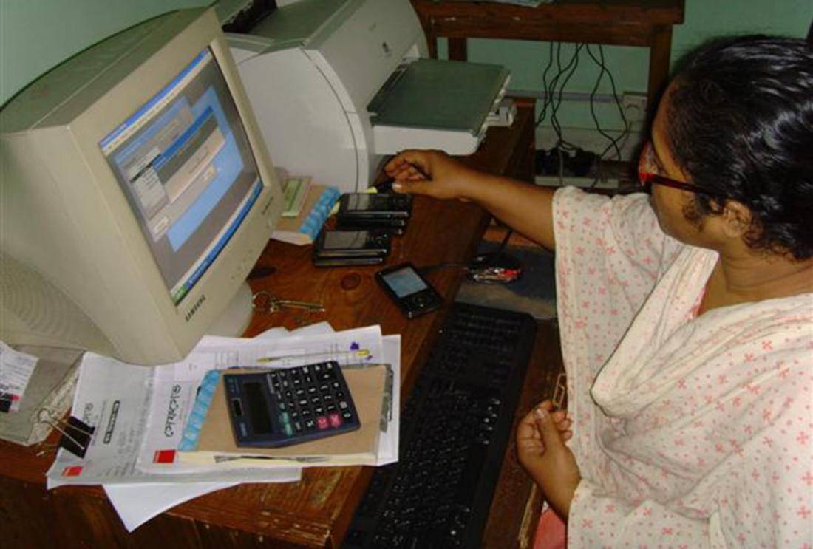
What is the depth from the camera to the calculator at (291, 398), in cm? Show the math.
Opposite edges: (229, 416), (353, 400)
True size across the line of sight ≈ 15.4 cm
Size in pixels = √((353 - 229)² + (416 - 400)²) = 125 px
Focal length ≈ 820 px
Depth = focal length × true size / size in pixels = 820 × 15.4 / 125 = 101.0 cm
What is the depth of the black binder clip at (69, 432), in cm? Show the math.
Opposite edges: (42, 421), (89, 445)
True size across the line of sight ≈ 6.6 cm
Size in pixels = √((89 - 42)² + (445 - 421)²) = 53 px
Depth = focal length × true size / size in pixels = 820 × 6.6 / 53 = 102.1 cm
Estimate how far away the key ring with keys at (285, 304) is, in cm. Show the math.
Opposite edges: (253, 296), (324, 312)
True size across the line of sight ≈ 11.0 cm
Size in pixels = √((324 - 253)² + (312 - 296)²) = 73 px
Depth = focal length × true size / size in pixels = 820 × 11.0 / 73 = 123.6 cm
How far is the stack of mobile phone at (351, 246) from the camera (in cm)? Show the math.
Opposite edges: (313, 248), (390, 248)
True size across the line of sight ≈ 12.2 cm
Size in pixels = 390 - 313 = 77 px
Depth = focal length × true size / size in pixels = 820 × 12.2 / 77 = 129.9 cm
